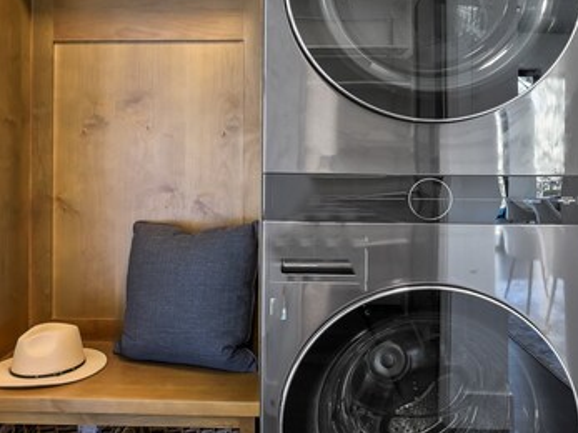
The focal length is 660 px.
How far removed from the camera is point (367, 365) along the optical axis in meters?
1.45

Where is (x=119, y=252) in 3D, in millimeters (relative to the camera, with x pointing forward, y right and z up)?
(2184, -567, -117)

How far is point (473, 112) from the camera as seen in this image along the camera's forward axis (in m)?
1.40

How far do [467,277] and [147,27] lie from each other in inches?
51.4

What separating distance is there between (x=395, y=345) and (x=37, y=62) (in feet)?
4.75

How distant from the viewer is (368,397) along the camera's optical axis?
1.46 meters

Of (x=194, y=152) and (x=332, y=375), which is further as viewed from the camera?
(x=194, y=152)

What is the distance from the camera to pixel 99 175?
7.08 feet

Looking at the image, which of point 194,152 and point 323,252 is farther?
point 194,152

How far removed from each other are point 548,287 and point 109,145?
140 centimetres

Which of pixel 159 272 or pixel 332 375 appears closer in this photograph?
pixel 332 375

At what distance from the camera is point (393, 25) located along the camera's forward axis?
138cm

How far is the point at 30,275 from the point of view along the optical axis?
84.2 inches

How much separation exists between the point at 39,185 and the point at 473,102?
4.64 feet

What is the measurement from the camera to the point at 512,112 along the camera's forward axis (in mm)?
1395

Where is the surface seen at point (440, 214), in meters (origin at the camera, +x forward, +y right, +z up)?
(1.42, 0.32, 0.01)

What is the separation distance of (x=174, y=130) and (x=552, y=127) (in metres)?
1.19

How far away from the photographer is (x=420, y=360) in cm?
145

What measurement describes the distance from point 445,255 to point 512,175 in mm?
220

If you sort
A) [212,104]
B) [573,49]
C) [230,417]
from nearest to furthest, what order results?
[573,49] → [230,417] → [212,104]

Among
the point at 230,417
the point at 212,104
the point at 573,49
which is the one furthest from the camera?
the point at 212,104

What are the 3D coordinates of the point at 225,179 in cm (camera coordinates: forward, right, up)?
(216, -21, 13)

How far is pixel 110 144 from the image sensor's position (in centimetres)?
214
